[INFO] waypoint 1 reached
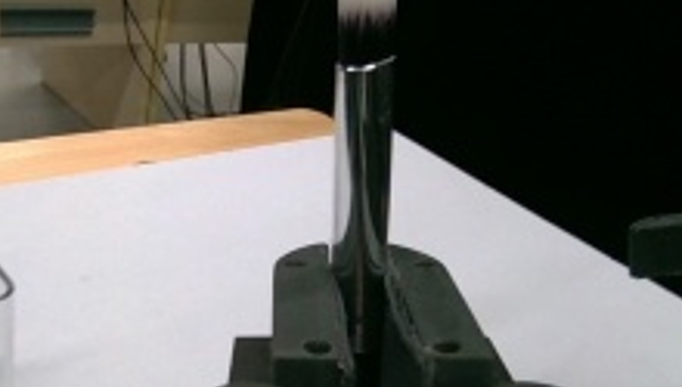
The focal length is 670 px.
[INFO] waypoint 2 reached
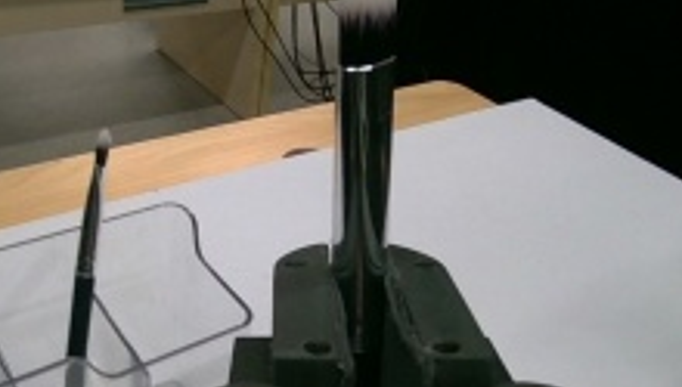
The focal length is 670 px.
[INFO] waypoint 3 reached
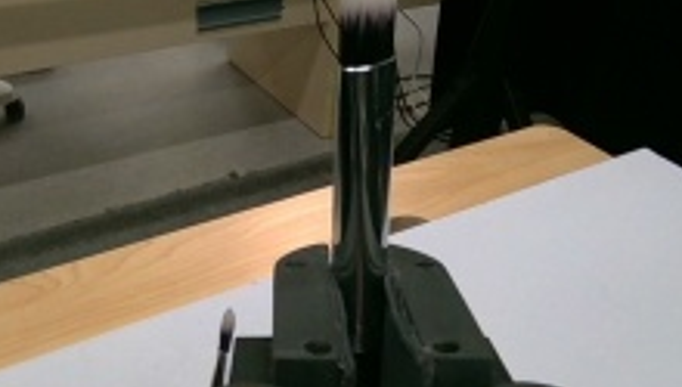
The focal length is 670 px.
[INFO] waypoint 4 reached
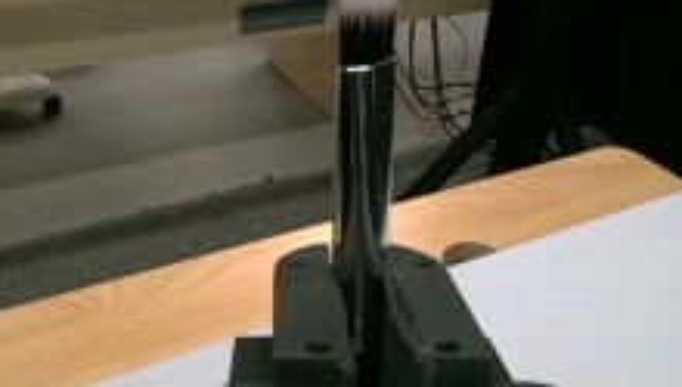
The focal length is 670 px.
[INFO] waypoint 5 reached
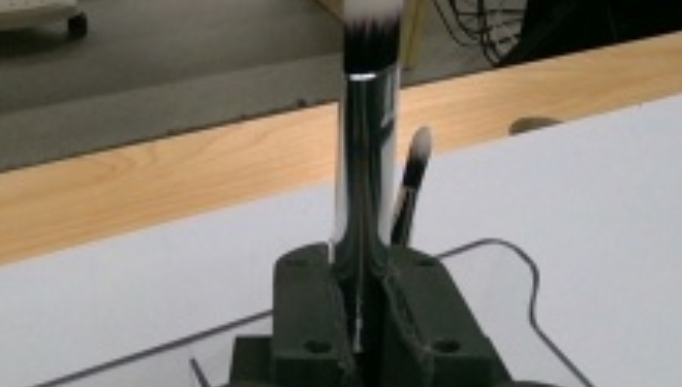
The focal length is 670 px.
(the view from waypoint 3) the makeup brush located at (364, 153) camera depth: 91mm
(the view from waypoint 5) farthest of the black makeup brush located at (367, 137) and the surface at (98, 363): The surface at (98, 363)
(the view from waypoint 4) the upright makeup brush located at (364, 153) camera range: 91mm
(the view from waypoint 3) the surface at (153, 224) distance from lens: 1451mm
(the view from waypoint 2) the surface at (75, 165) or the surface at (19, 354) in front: The surface at (19, 354)
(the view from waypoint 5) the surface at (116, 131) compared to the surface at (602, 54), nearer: The surface at (602, 54)
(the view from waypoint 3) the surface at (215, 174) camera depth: 1638mm
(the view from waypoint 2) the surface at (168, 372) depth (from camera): 217mm
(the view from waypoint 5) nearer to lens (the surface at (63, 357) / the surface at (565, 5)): The surface at (63, 357)
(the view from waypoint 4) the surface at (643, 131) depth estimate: 1407mm
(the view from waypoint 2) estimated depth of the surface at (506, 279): 426mm
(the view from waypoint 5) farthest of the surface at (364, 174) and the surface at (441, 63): The surface at (441, 63)
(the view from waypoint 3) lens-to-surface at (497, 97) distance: 1587mm
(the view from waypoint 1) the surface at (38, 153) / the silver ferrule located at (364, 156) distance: 468mm
